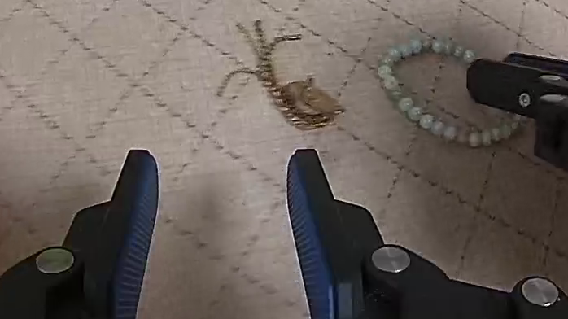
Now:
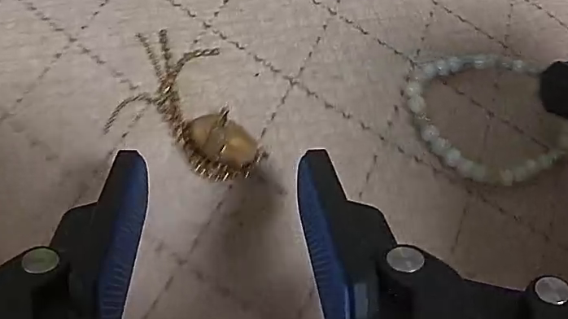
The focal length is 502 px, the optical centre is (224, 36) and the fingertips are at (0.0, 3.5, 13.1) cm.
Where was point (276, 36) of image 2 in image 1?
[342, 26]
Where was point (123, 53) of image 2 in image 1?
[226, 40]
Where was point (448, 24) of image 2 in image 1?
[474, 18]
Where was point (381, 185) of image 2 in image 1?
[415, 164]
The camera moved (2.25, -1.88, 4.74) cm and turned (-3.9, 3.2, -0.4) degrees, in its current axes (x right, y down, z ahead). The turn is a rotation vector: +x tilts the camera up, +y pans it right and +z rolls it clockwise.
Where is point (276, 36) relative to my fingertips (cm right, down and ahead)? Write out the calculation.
In image 1: (342, 26)
Lens distortion: small
Corrected for the turn = (342, 26) rotated by (3.9, -3.2, 0.4) degrees = (313, -7)
Shift in y = -7 - 36 = -43 px
Pixels from centre = -7 - 36 = -43 px
Depth = (focal length * move down - pixels from centre * move ahead) / shift = (502 * (-1.88) - (-43) * 4.74) / (-43) = (-943.76 - (-203.82)) / (-43) = -739.94 / (-43) = 17.2 cm
Right of the camera = (x - centre x) * depth / focal length = (276 - 224) * 17.2 / 502 = 1.8 cm
Down from the camera = (y - centre y) * depth / focal length = (36 - 36) * 17.2 / 502 = 0.0 cm
Offset = (right, down, depth) - fingertips = (1.8, 0.0, 17.2) - (0.0, 3.5, 13.1) = (1.8, -3.5, 4.1) cm
Would the fingertips close on that exact spot? no
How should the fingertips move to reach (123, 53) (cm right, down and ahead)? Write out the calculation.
In image 1: (226, 40)
Lens distortion: small
Corrected for the turn = (226, 40) rotated by (3.9, -3.2, 0.4) degrees = (198, 6)
Shift in x = 198 - 123 = 75 px
Pixels from centre = 198 - 224 = -26 px
Depth = (focal length * move right - pixels from centre * move ahead) / shift = (502 * 2.25 - (-26) * 4.74) / 75 = (1129.5 - (-123.24)) / 75 = 1252.74 / 75 = 16.7 cm
Right of the camera = (x - centre x) * depth / focal length = (123 - 224) * 16.7 / 502 = -3.4 cm
Down from the camera = (y - centre y) * depth / focal length = (53 - 36) * 16.7 / 502 = 0.6 cm
Offset = (right, down, depth) - fingertips = (-3.4, 0.6, 16.7) - (0.0, 3.5, 13.1) = (-3.4, -2.9, 3.6) cm
Would the fingertips close on that exact spot? no
